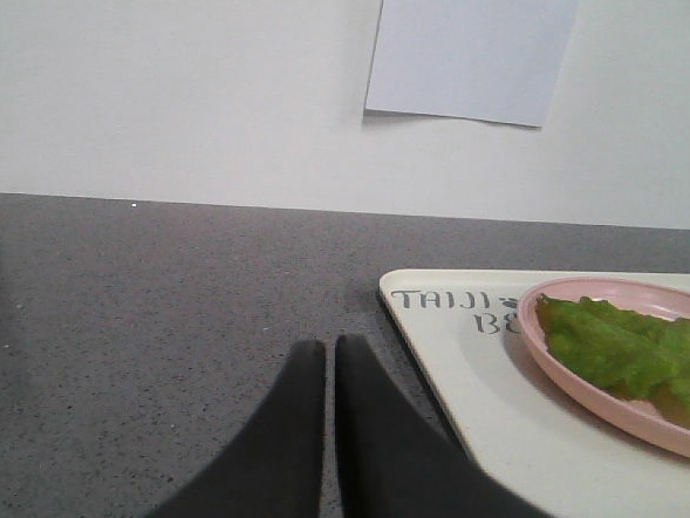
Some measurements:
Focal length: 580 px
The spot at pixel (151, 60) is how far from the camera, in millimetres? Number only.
565
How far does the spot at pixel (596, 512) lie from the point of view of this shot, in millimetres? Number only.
272
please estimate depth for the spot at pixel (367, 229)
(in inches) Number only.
23.5
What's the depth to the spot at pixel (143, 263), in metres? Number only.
0.464
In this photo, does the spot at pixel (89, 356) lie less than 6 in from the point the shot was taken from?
no
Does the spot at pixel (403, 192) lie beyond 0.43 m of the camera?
yes
